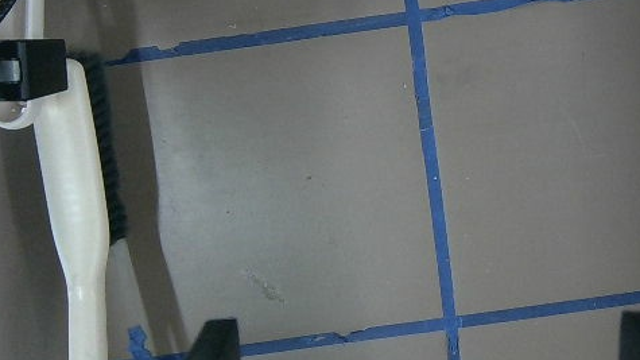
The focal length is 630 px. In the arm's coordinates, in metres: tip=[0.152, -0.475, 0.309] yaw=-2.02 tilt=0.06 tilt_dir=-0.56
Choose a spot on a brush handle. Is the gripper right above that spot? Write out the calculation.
Brush handle: pixel (66, 138)
Spot straight below the gripper: (393, 159)
Offset right in the image ≈ -0.220 m
Offset up in the image ≈ 0.027 m
Image right, in the arm's axes = (cos(yaw), sin(yaw)) = (cos(-2.02), sin(-2.02)) = (-0.434, -0.901)
Image up, in the arm's axes = (-sin(yaw), cos(yaw)) = (0.901, -0.434)
Move = offset right × image right + offset up × image up = -0.220 × (-0.434, -0.901) + 0.027 × (0.901, -0.434) = (0.120, 0.187) m
Target = tip + move = (0.152, -0.475) + (0.120, 0.187) = (0.272, -0.288) m
Length of the move = √(0.120² + 0.187²) = 0.222 m
Lined up (within 0.02 m)? 0.222 ≥ 0.02, so no
